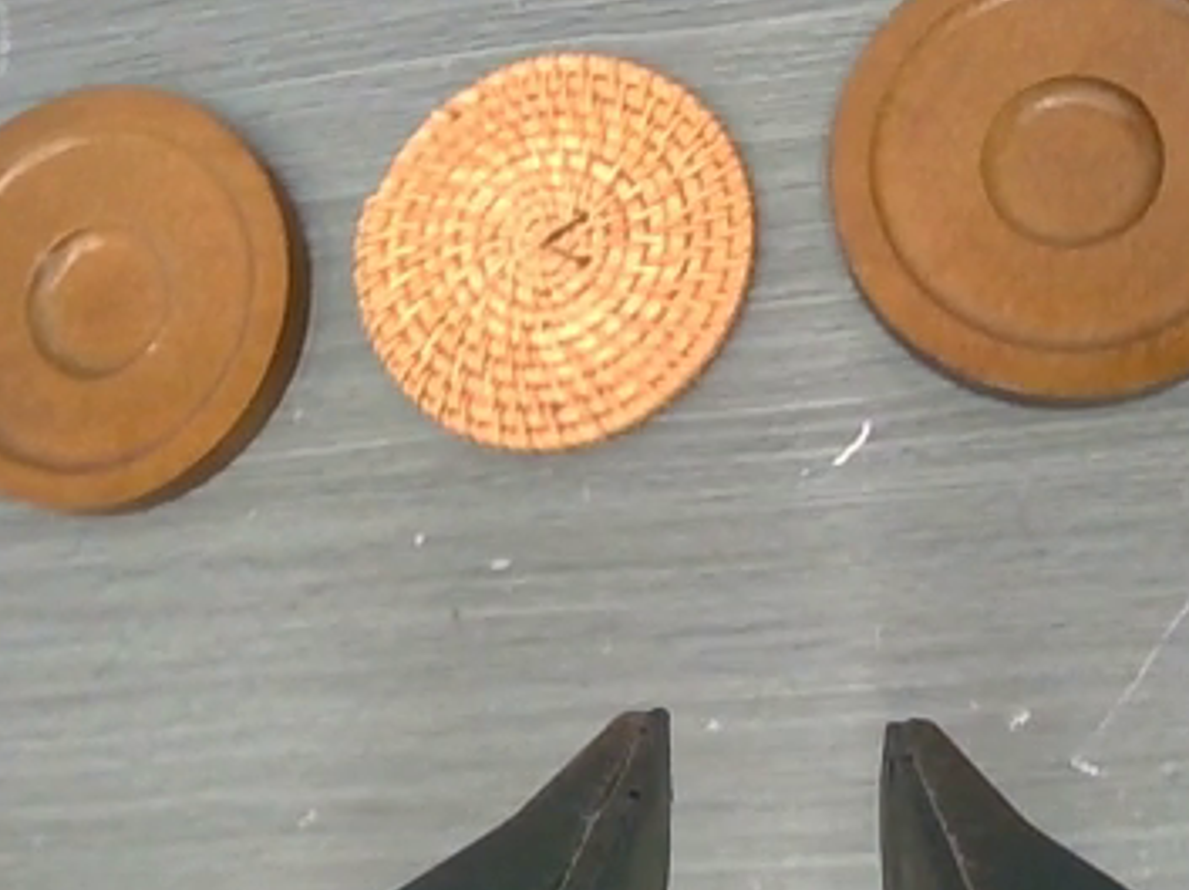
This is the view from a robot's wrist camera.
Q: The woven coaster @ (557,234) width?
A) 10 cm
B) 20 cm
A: A
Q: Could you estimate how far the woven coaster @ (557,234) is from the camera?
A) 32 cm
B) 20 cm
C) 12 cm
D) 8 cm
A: A
